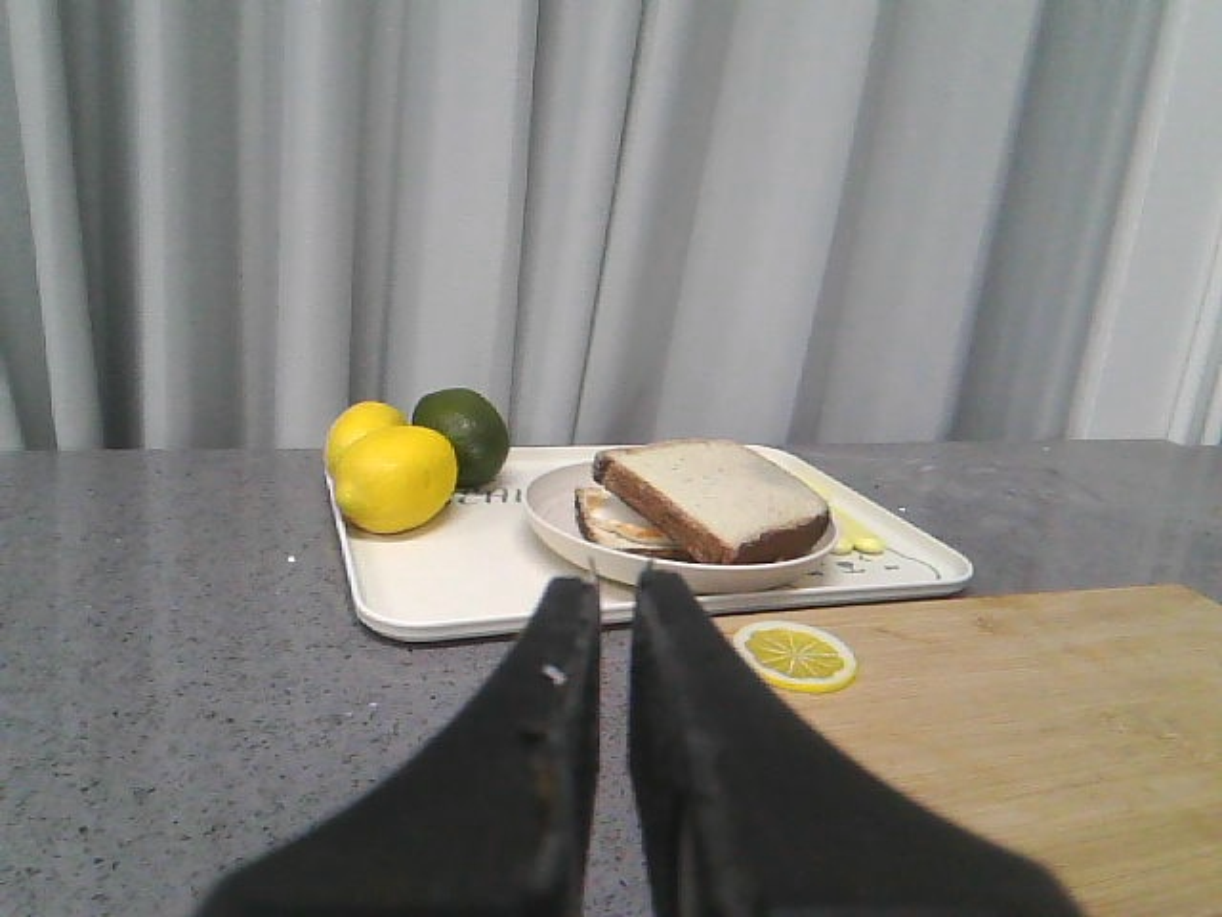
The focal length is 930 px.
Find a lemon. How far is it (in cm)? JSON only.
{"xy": [396, 476], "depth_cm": 54.3}
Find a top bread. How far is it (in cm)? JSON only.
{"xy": [715, 495], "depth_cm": 54.1}
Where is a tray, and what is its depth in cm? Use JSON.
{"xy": [468, 574], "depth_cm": 52.6}
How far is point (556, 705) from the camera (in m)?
0.084
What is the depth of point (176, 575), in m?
0.497
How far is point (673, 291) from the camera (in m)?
0.841
